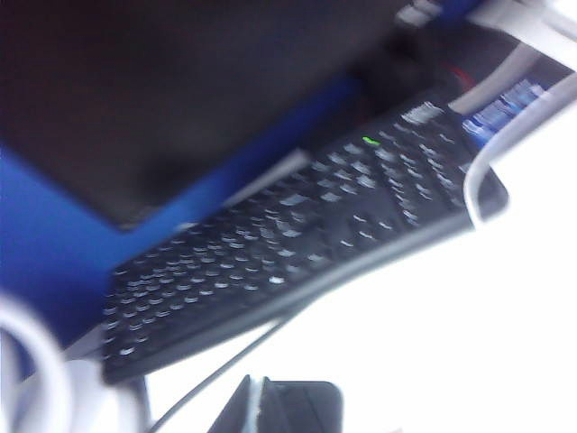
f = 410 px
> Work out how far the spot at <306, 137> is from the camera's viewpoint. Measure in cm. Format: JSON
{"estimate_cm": 52.1}
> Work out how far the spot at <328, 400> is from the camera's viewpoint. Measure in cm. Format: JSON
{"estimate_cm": 31.9}
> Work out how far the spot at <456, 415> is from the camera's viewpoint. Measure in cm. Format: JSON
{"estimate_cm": 28.4}
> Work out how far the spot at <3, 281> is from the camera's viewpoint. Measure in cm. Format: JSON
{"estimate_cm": 48.4}
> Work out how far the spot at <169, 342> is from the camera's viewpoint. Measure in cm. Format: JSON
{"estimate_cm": 41.7}
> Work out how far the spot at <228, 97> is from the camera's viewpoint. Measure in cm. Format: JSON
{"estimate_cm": 32.0}
